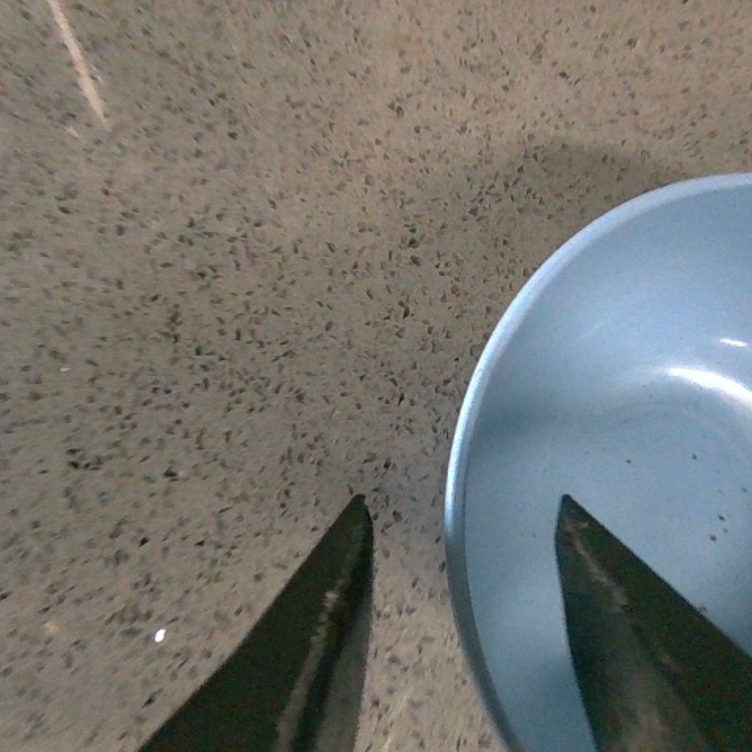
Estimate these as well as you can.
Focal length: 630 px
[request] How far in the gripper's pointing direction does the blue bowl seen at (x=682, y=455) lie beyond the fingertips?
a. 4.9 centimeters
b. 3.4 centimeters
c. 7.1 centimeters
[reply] a
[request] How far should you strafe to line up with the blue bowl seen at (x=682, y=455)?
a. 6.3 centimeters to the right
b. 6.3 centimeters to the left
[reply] a
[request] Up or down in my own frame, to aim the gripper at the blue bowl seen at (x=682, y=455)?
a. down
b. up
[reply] a
